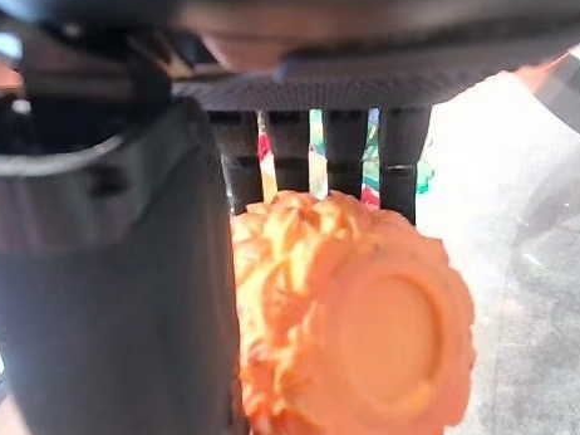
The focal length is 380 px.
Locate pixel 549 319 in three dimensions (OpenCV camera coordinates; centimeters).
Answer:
(40.3, 15.9, 57.3)

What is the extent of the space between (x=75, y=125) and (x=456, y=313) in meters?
0.102

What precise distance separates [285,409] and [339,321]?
2.4 cm

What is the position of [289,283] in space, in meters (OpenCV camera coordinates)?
(0.000, 0.017, 0.098)

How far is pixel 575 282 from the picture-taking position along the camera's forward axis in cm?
56.7

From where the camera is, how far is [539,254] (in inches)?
25.51

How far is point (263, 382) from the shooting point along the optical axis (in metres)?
0.091

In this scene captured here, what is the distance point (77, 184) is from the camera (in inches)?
1.79

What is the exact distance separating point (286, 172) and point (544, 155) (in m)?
0.799

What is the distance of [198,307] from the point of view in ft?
0.194

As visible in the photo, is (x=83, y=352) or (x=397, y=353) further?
(x=397, y=353)

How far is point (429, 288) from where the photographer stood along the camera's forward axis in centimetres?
10.4

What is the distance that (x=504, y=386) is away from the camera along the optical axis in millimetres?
579

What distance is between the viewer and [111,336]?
52 mm

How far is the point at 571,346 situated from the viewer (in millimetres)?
523

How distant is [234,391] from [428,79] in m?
0.068

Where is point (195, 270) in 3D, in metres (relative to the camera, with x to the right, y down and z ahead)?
(-0.014, 0.008, 0.058)

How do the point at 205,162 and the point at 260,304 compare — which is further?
the point at 260,304

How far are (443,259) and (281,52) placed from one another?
3.16 inches

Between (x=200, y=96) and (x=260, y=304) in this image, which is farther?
(x=260, y=304)

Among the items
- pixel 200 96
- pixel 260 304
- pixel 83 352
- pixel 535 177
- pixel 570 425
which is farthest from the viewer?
pixel 535 177

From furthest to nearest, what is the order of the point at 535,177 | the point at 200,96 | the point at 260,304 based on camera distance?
the point at 535,177 → the point at 260,304 → the point at 200,96

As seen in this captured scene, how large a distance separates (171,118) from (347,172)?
87 millimetres
